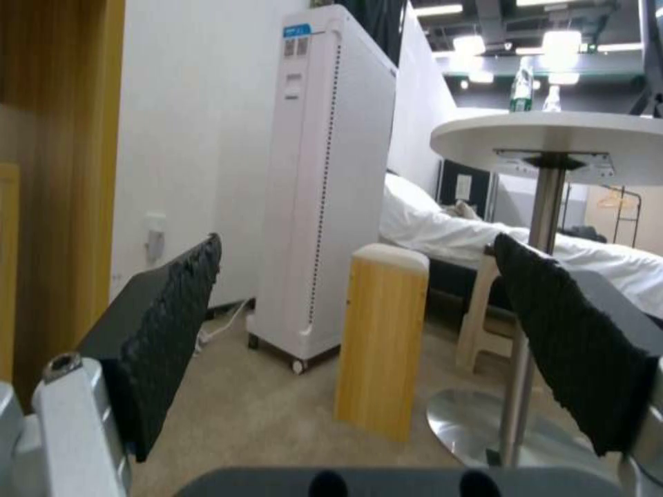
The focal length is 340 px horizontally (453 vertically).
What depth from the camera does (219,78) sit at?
4.912 feet

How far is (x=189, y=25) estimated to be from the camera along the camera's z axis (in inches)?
52.95

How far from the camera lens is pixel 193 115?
1.414 m

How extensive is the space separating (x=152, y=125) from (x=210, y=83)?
1.012 ft

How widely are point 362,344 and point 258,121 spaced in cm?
111.1

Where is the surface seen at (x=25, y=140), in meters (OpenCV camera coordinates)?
(-0.563, -0.146, 0.609)

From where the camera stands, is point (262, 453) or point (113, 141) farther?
point (262, 453)

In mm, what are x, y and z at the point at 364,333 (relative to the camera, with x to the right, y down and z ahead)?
(98, 199, 1024)

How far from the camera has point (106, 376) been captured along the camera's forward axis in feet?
0.233

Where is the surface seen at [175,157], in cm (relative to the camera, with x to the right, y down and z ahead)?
(-64.3, -27.7, 137.2)

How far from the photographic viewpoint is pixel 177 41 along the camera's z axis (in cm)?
131.3

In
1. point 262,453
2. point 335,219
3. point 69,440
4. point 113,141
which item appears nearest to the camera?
point 69,440

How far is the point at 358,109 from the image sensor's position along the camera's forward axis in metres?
1.306

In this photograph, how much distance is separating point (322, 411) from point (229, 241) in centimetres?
86.0

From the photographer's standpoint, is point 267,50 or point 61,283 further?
point 267,50

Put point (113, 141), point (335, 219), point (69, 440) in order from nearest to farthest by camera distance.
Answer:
point (69, 440), point (113, 141), point (335, 219)

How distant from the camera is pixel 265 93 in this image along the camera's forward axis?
5.757ft

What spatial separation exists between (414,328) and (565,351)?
0.909m

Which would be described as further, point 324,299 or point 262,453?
point 324,299

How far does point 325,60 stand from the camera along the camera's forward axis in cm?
117.1

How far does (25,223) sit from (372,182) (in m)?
1.162

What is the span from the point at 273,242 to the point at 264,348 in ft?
1.209

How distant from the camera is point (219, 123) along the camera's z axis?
5.021ft
